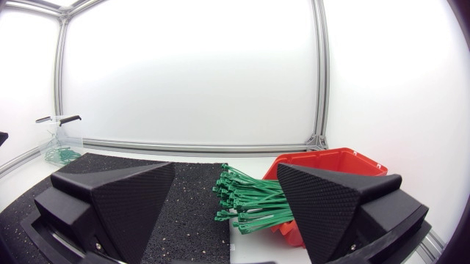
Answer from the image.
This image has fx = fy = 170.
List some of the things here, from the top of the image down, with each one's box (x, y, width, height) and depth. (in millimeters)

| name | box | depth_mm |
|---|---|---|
| red plastic bin | [263, 148, 125, 99] | 321 |
| black rubber mat | [0, 153, 230, 110] | 248 |
| green cable tie | [239, 208, 53, 11] | 215 |
| green cable tie | [239, 216, 54, 13] | 197 |
| green cable tie | [238, 217, 56, 18] | 185 |

